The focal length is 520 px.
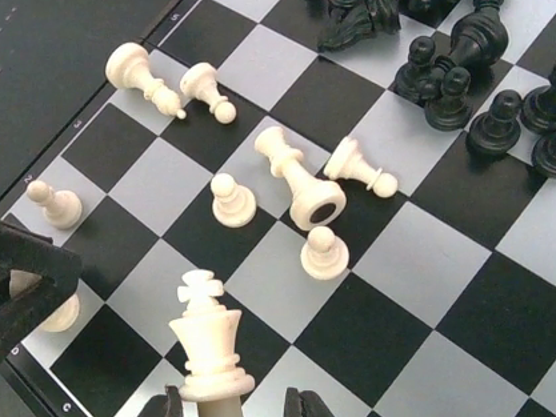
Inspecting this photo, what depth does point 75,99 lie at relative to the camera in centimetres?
24.5

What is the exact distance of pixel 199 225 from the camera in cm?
19.2

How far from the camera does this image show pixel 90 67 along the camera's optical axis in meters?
0.251

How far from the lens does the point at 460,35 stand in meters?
0.191

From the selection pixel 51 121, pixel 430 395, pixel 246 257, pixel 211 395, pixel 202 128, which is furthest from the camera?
pixel 51 121

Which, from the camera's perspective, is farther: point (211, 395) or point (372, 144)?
point (372, 144)

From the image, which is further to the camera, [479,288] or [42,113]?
[42,113]

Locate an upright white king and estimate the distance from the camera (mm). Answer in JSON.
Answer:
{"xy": [220, 355], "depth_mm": 88}

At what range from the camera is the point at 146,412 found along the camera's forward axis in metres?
0.079

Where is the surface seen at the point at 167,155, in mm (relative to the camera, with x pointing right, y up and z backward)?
(-44, 21, -206)

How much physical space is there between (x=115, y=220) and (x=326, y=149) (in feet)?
0.277

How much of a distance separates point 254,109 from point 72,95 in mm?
98

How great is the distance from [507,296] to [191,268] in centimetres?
10.3

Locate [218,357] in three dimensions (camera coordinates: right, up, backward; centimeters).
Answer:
(-1.0, -2.6, -8.8)

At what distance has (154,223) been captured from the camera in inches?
7.68

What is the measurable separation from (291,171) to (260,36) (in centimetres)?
7.2

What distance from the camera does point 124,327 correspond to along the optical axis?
0.591 feet

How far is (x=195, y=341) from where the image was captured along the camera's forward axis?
89mm

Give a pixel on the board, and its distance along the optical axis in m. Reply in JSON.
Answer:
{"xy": [463, 361], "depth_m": 0.162}
